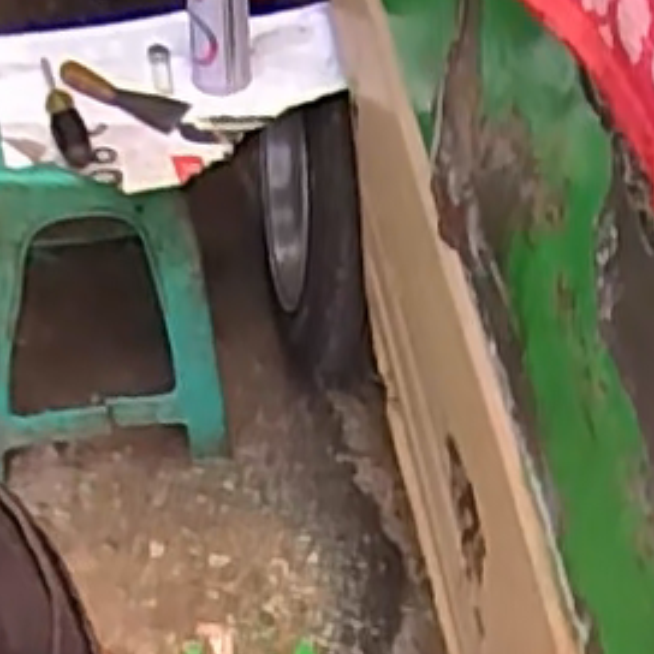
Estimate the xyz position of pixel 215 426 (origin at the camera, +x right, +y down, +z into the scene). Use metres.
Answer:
(-0.132, 0.118, 1.621)

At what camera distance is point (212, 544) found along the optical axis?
1.615 metres

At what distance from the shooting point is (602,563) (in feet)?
2.699

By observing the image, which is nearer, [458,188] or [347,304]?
[458,188]

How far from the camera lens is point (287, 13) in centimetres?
147.2

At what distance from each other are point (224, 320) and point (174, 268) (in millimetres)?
405

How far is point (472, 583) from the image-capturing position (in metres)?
1.097

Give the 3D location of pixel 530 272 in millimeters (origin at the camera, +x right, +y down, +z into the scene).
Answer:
(140, -37, 929)

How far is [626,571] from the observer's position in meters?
0.787

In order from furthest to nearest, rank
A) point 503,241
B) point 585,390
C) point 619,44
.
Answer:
point 503,241 > point 585,390 > point 619,44

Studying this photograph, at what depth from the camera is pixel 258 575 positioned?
159.3 cm

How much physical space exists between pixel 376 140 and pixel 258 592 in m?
0.554

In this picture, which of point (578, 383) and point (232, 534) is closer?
point (578, 383)

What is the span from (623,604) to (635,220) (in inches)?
9.03

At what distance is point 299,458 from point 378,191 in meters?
0.473

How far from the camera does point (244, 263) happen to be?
1.910m

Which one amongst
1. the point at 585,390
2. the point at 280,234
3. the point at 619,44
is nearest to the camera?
the point at 619,44

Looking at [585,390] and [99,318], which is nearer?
[585,390]

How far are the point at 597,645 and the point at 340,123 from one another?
774mm

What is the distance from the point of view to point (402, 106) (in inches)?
52.00

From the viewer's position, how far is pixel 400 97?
4.427ft

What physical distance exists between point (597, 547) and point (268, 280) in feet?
3.427

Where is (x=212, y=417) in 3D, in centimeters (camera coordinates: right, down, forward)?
(-13.5, 10.6, 162.0)
